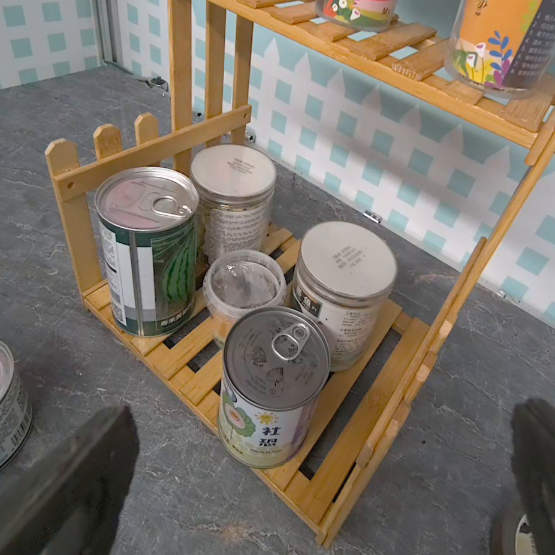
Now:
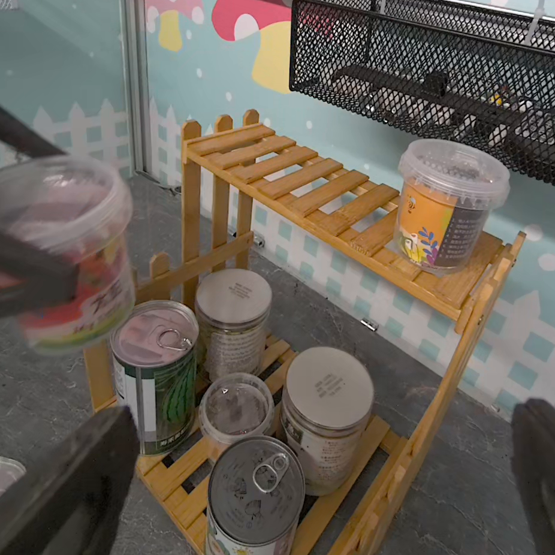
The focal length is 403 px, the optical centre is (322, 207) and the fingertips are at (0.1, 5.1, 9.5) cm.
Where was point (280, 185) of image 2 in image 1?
[296, 12]
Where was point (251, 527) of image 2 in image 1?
[274, 393]
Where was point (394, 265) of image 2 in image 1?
[450, 88]
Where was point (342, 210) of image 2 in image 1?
[377, 37]
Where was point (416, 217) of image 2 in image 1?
[486, 20]
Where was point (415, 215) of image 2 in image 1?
[485, 17]
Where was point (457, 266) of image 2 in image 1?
[527, 89]
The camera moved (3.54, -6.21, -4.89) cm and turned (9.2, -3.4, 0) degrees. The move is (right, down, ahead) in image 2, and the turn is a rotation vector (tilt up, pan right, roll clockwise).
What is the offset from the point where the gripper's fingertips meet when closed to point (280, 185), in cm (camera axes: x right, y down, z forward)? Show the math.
Match in image 1: (296, 12)
Lens distortion: small, but non-square pixels can throw off triangulation
Depth by eye ≈ 34.4 cm
Right of the camera = (x - centre x) * depth / focal length = (280 - 322) * 34.4 / 403 = -3.6 cm
Down from the camera = (y - centre y) * depth / focal length = (185 - 207) * 34.4 / 403 = -1.9 cm
Offset = (right, down, depth) - fingertips = (-3.6, -1.9, 34.4) - (0.1, 5.1, 9.5) = (-3.7, -7.0, 24.9) cm
Is that point where the fingertips would close? no
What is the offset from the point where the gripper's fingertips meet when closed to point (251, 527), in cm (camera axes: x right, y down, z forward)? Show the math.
Match in image 1: (274, 393)
Lens distortion: small, but non-square pixels can throw off triangulation
Depth by eye ≈ 29.2 cm
Right of the camera ≈ -5.1 cm
Down from the camera ≈ 21.6 cm
Offset = (right, down, depth) - fingertips = (-5.1, 21.6, 29.2) - (0.1, 5.1, 9.5) = (-5.2, 16.5, 19.7) cm
Is that point where the fingertips would close? no
